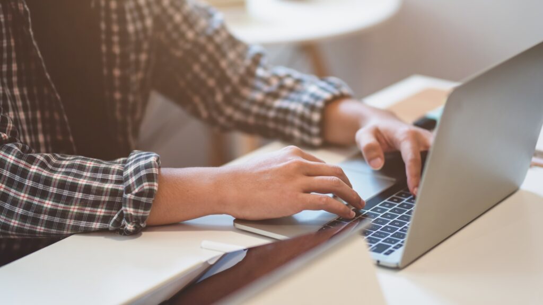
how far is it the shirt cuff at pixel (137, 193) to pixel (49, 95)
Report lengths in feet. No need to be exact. 1 foot
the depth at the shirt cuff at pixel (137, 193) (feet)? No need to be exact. 4 feet
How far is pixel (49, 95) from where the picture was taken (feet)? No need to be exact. 4 feet
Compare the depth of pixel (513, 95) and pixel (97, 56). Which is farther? pixel (97, 56)
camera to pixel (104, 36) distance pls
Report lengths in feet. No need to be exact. 5 feet
